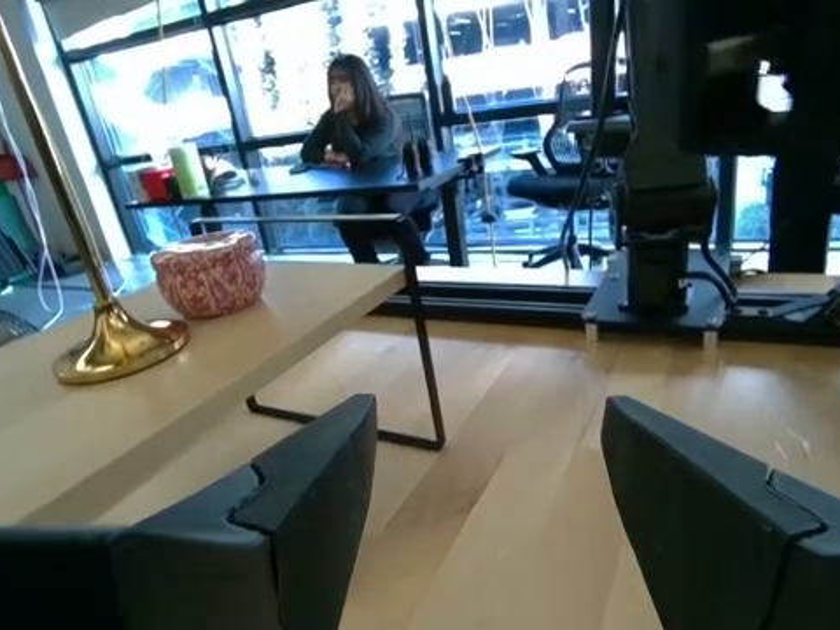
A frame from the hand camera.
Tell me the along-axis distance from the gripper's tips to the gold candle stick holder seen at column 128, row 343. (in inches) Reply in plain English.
The fingertips would come level with the gold candle stick holder seen at column 128, row 343 after a forward move of 6.9 inches.

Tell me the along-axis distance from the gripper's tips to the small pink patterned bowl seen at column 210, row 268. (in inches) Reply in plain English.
The fingertips would come level with the small pink patterned bowl seen at column 210, row 268 after a forward move of 8.7 inches.

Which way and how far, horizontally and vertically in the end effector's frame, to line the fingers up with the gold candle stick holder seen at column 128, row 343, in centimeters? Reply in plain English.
The sideways and vertical offset from the gripper's axis to the gold candle stick holder seen at column 128, row 343 is 17.1 centimeters left and 5.6 centimeters down.

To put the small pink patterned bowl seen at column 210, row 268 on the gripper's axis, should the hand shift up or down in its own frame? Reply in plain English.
In gripper coordinates, pointing straight at the small pink patterned bowl seen at column 210, row 268 requires the gripper to move down.

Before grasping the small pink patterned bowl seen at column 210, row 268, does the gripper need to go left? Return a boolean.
True

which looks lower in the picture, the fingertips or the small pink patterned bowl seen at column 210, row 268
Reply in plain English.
In the picture, the fingertips appear lower than the small pink patterned bowl seen at column 210, row 268.

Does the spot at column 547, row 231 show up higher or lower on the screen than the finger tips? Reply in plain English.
In the camera image, the spot at column 547, row 231 appears higher than the finger tips.

